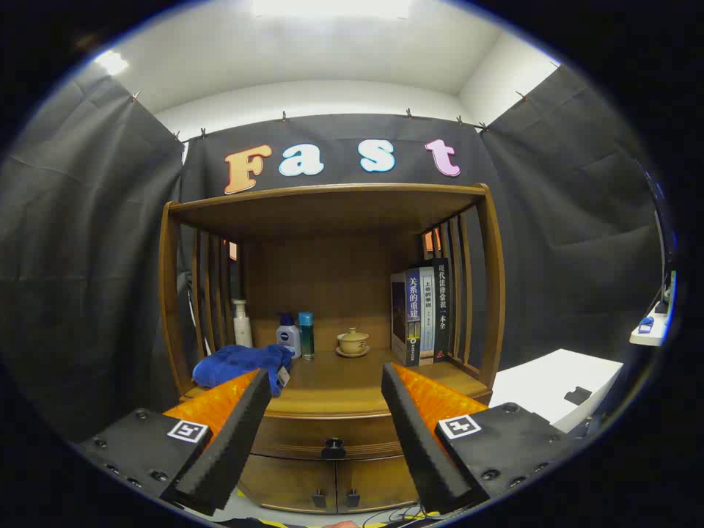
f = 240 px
Looking at this photo, is the surface at (312, 171) or the lidded cup at (354, 341) farther from where the picture was taken?
the surface at (312, 171)

which one closer to camera, the blue cloth at (240, 364) or the curved wooden drawer at (332, 434)?
the curved wooden drawer

Measure how far the lidded cup at (354, 341) and the curved wooden drawer at (332, 434) are from each other. Roughly is fine.
about 30 cm

which one closer to camera, the surface at (367, 227) or the wooden counter at (335, 388)?
the wooden counter at (335, 388)

Need to know the nearer one: the surface at (244, 207) or the surface at (271, 228).
the surface at (244, 207)

